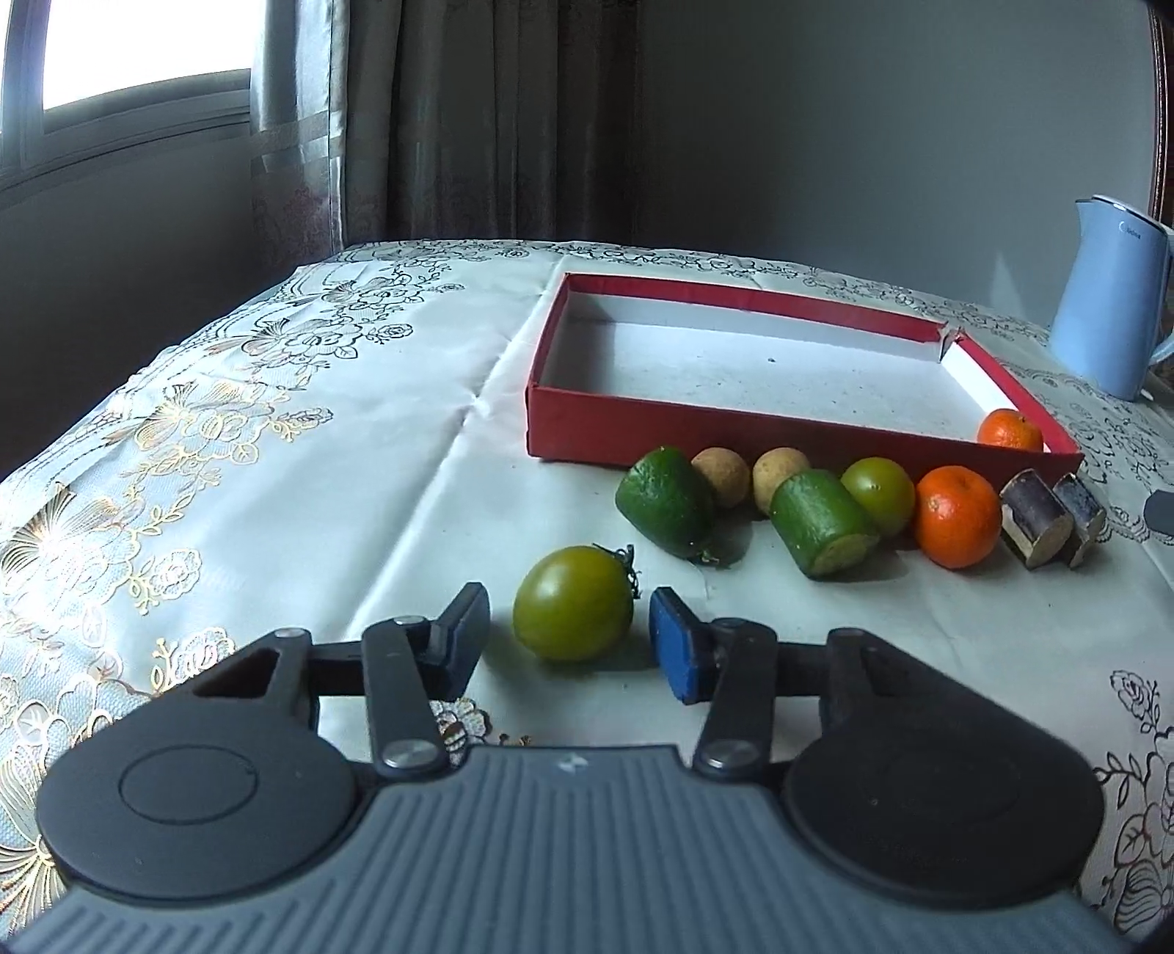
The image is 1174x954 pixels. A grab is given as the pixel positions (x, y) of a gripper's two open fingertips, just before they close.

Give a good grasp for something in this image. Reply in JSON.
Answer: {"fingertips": [[589, 479], [745, 578]]}

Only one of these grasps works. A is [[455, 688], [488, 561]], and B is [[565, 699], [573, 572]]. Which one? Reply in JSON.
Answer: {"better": "B", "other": "misses"}

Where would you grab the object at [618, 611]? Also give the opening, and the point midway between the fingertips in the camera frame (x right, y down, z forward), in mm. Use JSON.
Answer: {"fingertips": [[451, 652], [674, 594]], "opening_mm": 70, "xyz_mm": [-1, 46, 154]}

